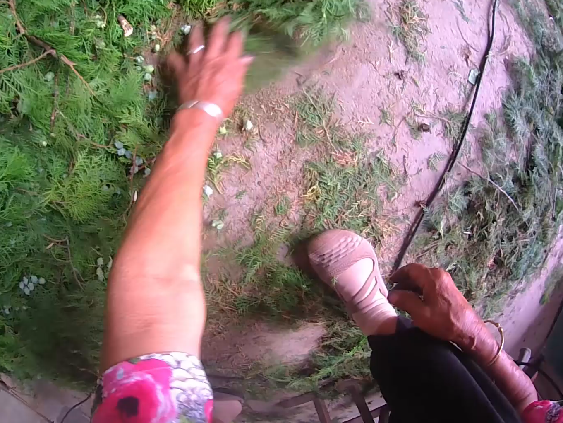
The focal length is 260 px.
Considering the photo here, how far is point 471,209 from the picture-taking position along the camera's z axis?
408mm

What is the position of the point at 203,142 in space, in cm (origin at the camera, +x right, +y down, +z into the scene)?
(-8.6, -7.5, 26.6)

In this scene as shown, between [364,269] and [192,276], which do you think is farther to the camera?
[364,269]

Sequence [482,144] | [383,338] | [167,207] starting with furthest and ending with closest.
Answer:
1. [482,144]
2. [383,338]
3. [167,207]

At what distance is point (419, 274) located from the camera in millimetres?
260

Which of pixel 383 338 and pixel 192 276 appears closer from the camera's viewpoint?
pixel 192 276

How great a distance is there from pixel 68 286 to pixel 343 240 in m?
0.602

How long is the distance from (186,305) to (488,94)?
588 mm

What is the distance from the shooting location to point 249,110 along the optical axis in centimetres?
34.9

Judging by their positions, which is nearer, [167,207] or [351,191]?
[167,207]

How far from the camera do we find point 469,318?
19.9 centimetres

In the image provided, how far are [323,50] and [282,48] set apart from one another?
2.38 inches

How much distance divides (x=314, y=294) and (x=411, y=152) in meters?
0.301

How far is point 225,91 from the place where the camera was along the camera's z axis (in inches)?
11.51

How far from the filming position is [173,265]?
0.609 ft

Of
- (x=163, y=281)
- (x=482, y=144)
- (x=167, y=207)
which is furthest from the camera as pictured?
(x=482, y=144)

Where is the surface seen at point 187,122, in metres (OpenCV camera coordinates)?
(-0.107, -0.099, 0.262)

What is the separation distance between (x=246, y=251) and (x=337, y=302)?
0.660 ft

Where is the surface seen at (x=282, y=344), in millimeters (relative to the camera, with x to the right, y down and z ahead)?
(4, 295, 511)

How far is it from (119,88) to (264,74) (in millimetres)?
224

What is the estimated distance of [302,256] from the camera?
427mm

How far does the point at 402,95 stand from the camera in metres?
0.342

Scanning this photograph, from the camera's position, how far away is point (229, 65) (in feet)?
0.935
